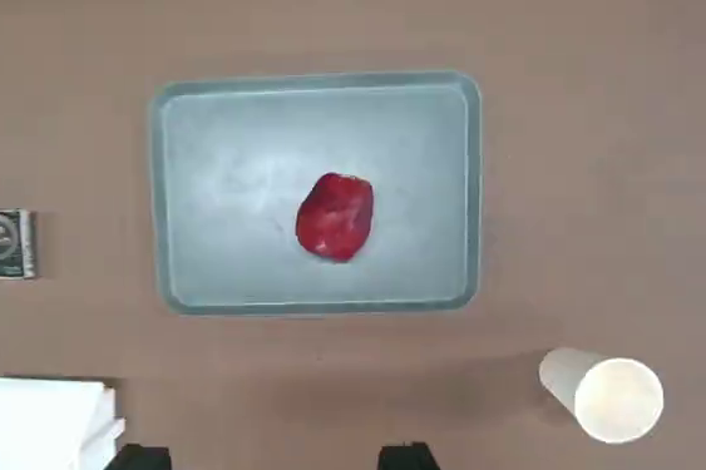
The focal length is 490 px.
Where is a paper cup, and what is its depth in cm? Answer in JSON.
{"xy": [602, 394], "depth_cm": 44.0}
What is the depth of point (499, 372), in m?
0.54
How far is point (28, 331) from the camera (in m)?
0.56
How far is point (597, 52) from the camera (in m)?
0.50
